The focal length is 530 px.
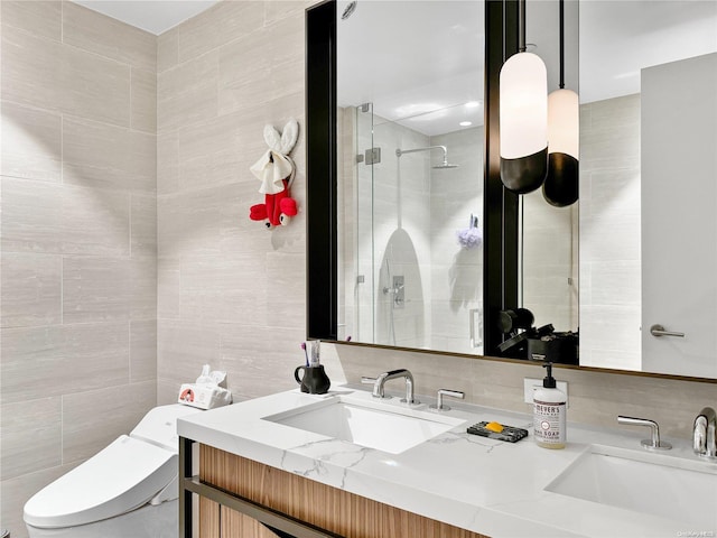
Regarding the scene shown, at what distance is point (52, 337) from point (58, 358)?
9cm

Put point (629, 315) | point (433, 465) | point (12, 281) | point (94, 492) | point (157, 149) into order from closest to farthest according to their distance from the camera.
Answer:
point (433, 465) → point (629, 315) → point (94, 492) → point (12, 281) → point (157, 149)

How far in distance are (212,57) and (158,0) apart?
302 mm

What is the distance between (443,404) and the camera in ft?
4.94

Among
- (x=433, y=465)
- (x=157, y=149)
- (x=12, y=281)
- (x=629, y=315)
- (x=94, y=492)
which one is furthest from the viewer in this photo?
(x=157, y=149)

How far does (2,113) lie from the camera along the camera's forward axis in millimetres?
1998

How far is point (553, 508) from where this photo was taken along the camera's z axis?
33.3 inches

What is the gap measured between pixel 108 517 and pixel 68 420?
686 millimetres

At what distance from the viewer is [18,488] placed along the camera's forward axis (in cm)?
201

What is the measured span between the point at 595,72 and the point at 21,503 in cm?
241

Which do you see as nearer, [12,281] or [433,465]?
[433,465]

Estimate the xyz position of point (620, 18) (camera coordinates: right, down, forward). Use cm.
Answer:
(60, -58, 123)

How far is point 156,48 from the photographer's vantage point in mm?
2506

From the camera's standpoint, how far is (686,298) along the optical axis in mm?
1141

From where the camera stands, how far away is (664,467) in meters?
1.07

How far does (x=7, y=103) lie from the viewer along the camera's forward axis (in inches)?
79.1

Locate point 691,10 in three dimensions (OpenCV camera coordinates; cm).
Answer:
(71, -55, 113)

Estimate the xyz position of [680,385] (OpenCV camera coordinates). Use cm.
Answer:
(71, 26, 118)

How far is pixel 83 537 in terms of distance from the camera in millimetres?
1591

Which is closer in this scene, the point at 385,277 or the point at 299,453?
the point at 299,453

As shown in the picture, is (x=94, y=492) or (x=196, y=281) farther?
(x=196, y=281)

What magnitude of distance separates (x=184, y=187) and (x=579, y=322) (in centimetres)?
175

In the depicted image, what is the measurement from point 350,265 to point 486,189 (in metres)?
0.56
